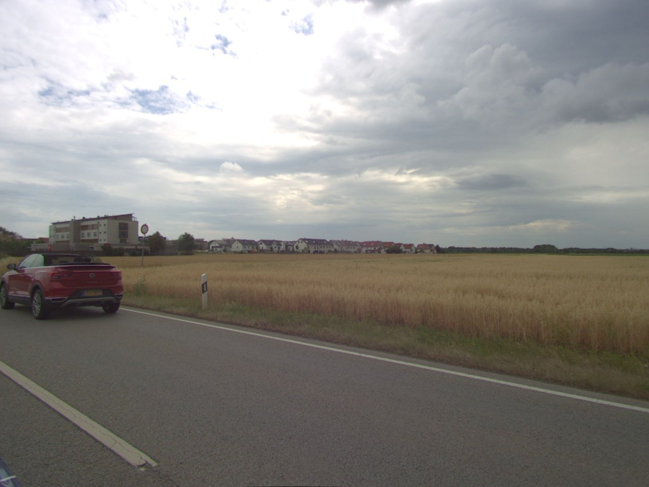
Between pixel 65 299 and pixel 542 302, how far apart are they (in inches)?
353

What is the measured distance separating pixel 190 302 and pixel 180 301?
0.39 metres

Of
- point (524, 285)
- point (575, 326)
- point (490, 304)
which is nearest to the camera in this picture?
point (575, 326)

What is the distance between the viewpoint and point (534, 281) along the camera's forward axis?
1038cm

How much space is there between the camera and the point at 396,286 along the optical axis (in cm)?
1010

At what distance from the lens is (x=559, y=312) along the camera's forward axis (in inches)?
273

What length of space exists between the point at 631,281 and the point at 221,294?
35.3ft

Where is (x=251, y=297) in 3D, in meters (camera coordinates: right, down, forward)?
(-2.02, 1.44, 11.03)

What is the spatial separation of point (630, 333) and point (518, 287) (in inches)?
120

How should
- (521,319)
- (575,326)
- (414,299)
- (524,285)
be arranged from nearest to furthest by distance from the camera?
(575,326)
(521,319)
(414,299)
(524,285)

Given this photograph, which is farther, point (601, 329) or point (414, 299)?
point (414, 299)

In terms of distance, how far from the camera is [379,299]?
347 inches

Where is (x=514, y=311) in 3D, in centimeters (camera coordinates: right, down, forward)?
(314, 109, 700)

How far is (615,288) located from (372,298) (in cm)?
522

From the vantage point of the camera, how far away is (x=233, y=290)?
11.6 meters

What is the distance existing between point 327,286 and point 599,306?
619cm

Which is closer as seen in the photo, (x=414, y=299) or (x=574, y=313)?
(x=574, y=313)

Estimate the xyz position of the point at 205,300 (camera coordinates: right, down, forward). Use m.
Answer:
(-3.42, 1.61, 11.42)

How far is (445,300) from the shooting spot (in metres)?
7.82

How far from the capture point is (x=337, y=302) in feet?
31.3

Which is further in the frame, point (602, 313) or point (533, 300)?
point (533, 300)

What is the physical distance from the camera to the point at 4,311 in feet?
32.1

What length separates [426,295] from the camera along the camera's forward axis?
28.5 feet
